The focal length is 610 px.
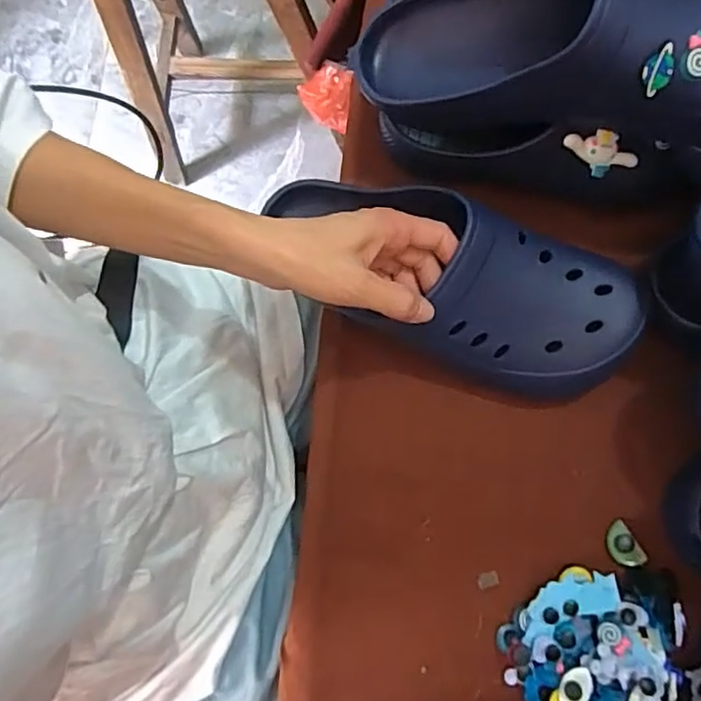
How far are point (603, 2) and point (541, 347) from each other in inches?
8.42

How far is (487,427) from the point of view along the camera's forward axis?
1.511ft

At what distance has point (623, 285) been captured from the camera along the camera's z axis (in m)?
0.407

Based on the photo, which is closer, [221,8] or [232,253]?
[232,253]

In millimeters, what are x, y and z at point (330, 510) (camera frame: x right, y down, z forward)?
(-12, 115, 472)

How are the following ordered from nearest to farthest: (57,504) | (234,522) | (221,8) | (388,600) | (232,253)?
(57,504), (232,253), (388,600), (234,522), (221,8)

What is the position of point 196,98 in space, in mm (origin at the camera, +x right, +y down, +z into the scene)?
(-314, -528, 1257)

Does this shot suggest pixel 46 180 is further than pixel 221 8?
No

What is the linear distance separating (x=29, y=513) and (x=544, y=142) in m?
0.377

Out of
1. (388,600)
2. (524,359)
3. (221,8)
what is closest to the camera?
(524,359)

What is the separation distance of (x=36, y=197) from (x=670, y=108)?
37.6 centimetres

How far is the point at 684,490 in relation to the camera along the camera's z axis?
41.8 centimetres

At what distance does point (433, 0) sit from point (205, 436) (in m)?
0.353

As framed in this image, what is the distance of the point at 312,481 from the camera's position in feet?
1.563

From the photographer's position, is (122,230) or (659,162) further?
(659,162)

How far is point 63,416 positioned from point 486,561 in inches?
11.86

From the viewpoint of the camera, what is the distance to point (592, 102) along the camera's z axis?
35.2 cm

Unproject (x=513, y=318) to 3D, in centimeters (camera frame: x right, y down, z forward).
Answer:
(11.1, -2.3, 40.5)

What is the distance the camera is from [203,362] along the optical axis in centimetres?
49.2

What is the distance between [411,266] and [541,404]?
0.497 feet

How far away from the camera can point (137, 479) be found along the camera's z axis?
36.4 centimetres

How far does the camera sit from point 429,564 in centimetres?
45.4

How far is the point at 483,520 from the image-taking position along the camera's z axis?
1.487ft
